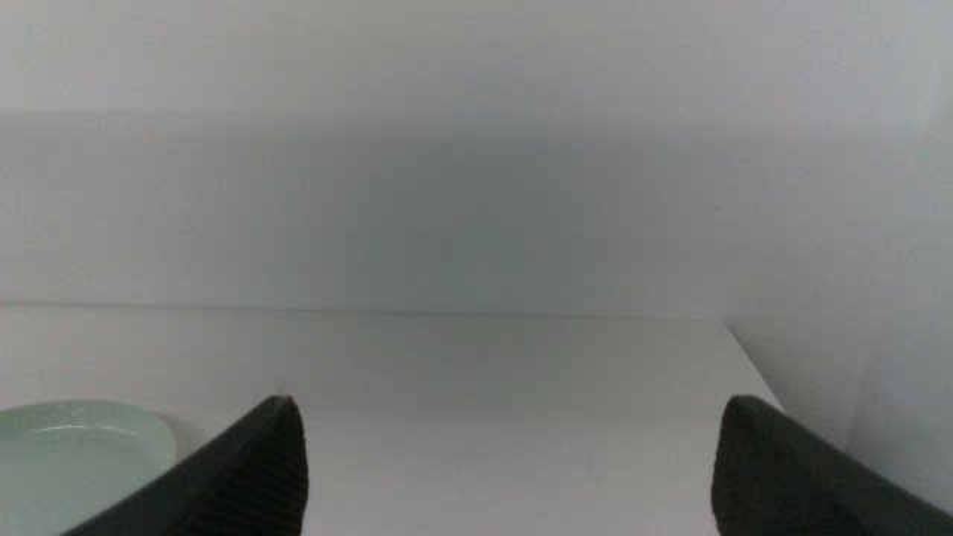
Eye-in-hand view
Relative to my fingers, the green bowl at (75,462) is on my left.
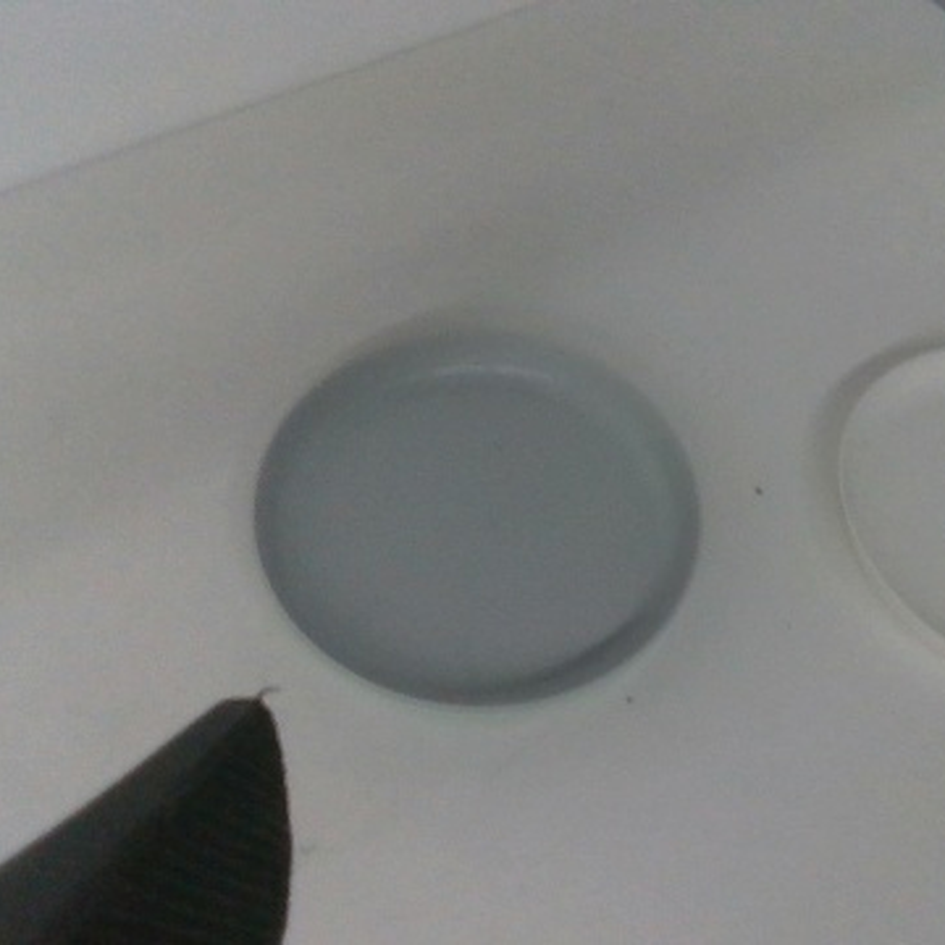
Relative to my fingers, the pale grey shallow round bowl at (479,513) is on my left.
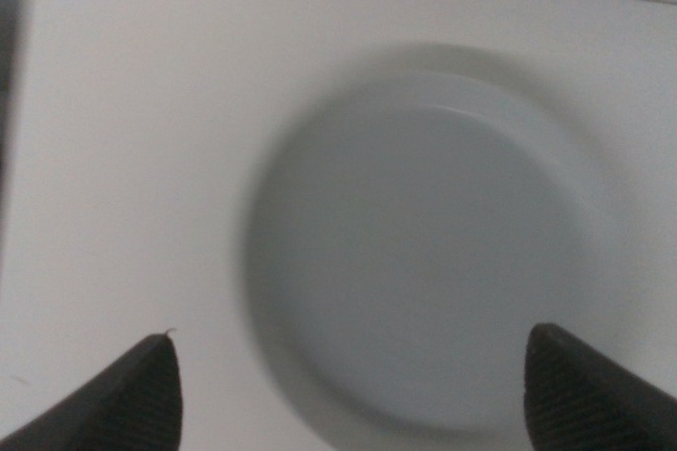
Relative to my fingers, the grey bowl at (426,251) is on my right.
